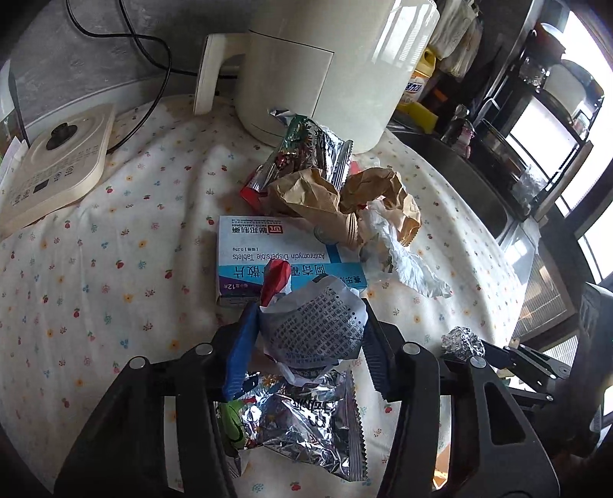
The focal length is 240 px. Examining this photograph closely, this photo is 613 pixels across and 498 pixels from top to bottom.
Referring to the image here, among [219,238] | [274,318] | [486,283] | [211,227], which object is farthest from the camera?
[486,283]

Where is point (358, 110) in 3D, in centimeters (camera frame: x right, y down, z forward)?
(6.0, -15.5, 23.5)

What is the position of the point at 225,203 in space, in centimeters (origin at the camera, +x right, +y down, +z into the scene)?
(-7.1, -3.7, 19.8)

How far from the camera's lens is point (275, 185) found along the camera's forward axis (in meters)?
0.168

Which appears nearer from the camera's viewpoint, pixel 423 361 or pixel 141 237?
pixel 423 361

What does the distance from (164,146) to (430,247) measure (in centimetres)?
33.2

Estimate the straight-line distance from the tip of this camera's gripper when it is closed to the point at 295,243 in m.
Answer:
0.053

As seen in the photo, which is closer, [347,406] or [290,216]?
[347,406]

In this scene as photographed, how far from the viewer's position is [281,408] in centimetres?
10.5

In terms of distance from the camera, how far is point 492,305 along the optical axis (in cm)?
21.2

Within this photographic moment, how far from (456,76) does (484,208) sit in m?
0.403

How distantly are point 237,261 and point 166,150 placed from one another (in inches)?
7.16

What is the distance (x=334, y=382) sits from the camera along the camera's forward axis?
0.128 meters

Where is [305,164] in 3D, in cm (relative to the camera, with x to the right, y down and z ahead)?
(0.0, -7.2, 20.2)

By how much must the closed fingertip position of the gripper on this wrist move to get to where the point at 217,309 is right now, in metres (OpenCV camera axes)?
(-0.058, 0.008, 0.014)

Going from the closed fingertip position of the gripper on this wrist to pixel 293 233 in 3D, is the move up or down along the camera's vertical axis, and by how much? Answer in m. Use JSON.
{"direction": "up", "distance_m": 0.043}

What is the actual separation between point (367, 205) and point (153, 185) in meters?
0.204

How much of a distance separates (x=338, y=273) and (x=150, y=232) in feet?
0.506

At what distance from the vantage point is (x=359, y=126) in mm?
260

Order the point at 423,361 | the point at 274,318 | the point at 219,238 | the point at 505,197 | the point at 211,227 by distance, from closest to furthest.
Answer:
the point at 423,361 → the point at 274,318 → the point at 219,238 → the point at 211,227 → the point at 505,197

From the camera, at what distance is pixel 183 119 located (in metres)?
0.258

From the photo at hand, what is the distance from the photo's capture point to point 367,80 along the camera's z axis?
202 millimetres

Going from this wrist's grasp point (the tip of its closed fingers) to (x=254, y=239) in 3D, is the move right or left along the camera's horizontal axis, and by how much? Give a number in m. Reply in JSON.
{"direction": "left", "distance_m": 0.035}

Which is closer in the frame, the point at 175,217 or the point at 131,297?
the point at 131,297

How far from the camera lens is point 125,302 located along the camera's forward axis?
12.8cm

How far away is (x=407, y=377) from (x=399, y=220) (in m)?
0.160

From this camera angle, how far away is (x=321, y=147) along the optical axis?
197 mm
